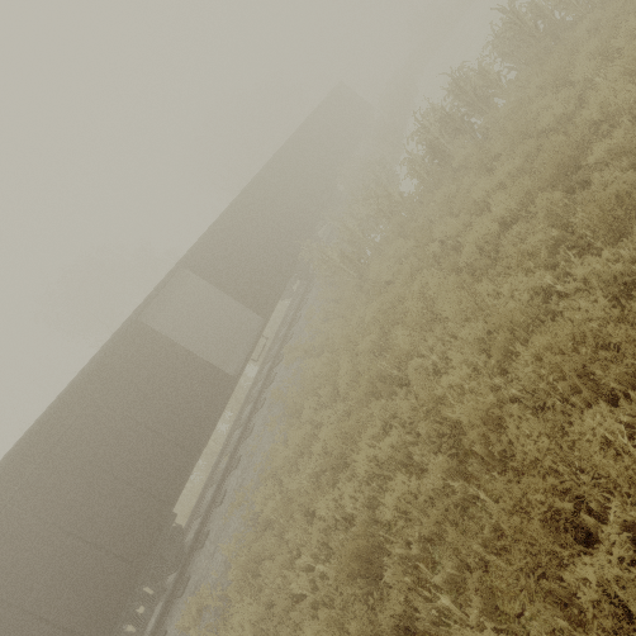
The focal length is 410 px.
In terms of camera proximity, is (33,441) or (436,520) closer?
(436,520)

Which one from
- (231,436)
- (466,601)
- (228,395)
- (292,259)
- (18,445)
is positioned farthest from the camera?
(292,259)

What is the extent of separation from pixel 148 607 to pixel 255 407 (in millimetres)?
5761

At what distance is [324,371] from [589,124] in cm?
674

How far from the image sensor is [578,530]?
11.3 feet

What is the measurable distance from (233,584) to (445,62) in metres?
33.8

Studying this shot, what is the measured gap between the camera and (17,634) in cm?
712

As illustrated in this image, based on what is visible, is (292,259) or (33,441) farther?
(292,259)

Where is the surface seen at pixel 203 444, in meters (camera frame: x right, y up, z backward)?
(-3.03, -3.29, -10.61)

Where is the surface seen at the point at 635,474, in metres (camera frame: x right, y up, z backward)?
(2.39, -1.17, -3.16)

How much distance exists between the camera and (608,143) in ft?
17.2

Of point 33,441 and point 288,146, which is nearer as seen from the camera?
point 33,441

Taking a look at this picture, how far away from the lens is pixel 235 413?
15.5m

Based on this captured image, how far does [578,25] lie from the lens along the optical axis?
8880 millimetres

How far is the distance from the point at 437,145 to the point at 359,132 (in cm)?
1944

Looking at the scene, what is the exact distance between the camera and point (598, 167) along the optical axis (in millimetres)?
5820

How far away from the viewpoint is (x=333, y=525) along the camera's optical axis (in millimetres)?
6283

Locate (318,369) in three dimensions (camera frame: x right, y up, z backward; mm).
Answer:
(-8, -1343, -10769)

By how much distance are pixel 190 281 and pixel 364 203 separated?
8480mm

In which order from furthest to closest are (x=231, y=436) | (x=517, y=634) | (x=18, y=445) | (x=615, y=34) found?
(x=231, y=436) > (x=18, y=445) > (x=615, y=34) > (x=517, y=634)
